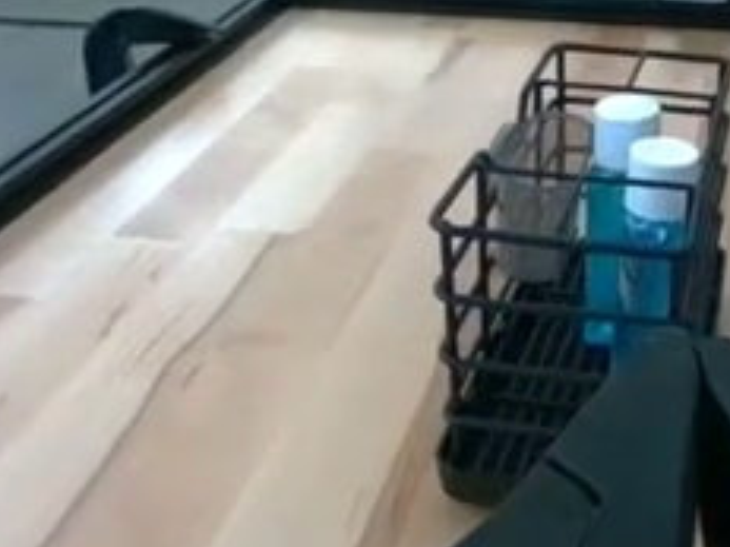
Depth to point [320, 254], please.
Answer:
507 millimeters
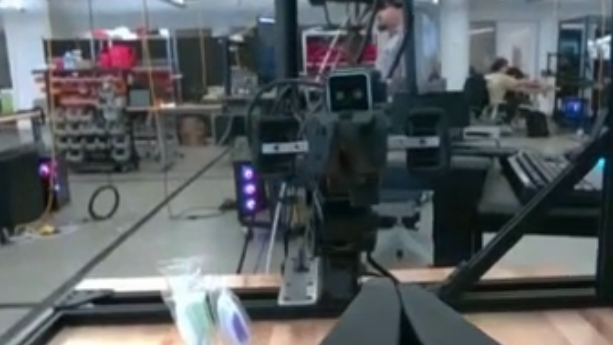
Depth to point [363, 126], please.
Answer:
547 millimeters
